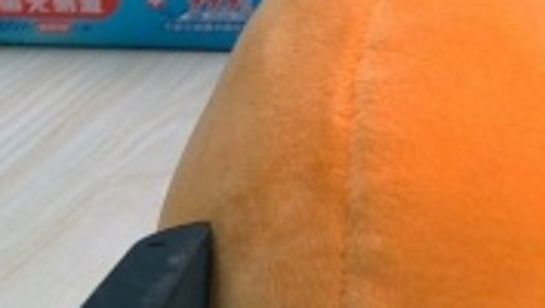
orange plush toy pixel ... x=438, y=257
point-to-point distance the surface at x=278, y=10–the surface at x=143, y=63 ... 193 mm
